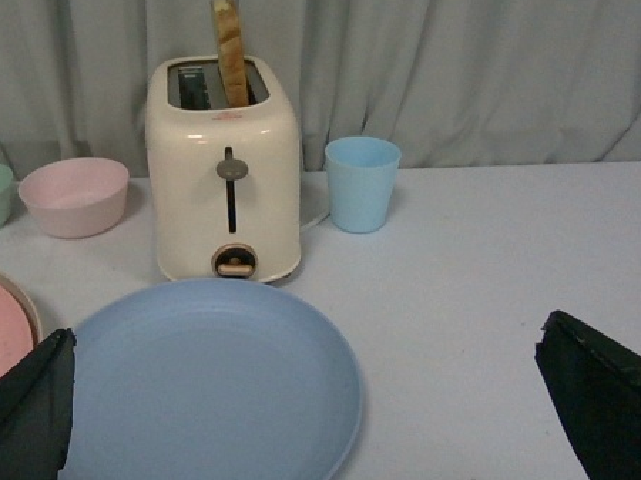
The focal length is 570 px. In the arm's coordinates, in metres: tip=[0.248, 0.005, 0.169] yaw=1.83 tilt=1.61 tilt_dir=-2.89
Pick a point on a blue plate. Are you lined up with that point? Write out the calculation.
Blue plate: at (208, 405)
Going straight down, the gripper lands: below the image
Gap right in the image ≈ -0.036 m
Gap up in the image ≈ 0.215 m
Image right, in the arm's axes = (cos(yaw), sin(yaw)) = (cos(1.83), sin(1.83)) = (-0.256, 0.967)
Image up, in the arm's axes = (-sin(yaw), cos(yaw)) = (-0.967, -0.256)
Move = gap right * image right + gap up * image up = -0.036 * (-0.256, 0.967) + 0.215 * (-0.967, -0.256) = (-0.199, -0.090) m
Target = tip + move = (0.248, 0.005) + (-0.199, -0.090) = (0.049, -0.085) m
Length of the move = sqrt((-0.199)^2 + (-0.090)^2) = 0.218 m
Lined up (within 0.02 m)? 0.218 >= 0.02, so no
